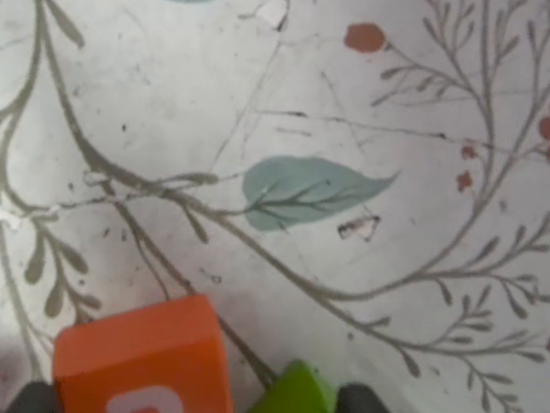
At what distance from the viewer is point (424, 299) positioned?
0.438ft

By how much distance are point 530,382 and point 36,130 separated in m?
0.122

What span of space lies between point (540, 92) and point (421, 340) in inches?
2.18

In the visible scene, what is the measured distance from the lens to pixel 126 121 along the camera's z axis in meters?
0.103

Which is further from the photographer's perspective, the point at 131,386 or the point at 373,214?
the point at 373,214

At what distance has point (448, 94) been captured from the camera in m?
0.121

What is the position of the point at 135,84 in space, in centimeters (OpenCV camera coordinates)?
(-2.6, -2.1, 10.1)

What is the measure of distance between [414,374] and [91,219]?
0.078 m

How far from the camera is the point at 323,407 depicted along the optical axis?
0.380 ft

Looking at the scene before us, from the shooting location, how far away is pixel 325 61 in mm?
111

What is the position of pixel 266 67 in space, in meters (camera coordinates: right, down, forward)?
(-0.002, -0.025, 0.108)

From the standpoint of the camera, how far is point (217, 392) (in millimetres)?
104

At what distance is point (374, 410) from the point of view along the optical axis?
0.313 feet

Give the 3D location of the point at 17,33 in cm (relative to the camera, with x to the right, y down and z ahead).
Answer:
(-4.5, -2.8, 9.2)

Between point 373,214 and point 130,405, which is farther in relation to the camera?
point 373,214

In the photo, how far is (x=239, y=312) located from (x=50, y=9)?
0.066 meters

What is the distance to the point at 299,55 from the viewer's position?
0.358 ft

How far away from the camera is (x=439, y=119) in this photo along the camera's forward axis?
0.401 feet

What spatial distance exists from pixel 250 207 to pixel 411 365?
0.051 m

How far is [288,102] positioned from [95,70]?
37 millimetres

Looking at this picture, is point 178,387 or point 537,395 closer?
point 178,387
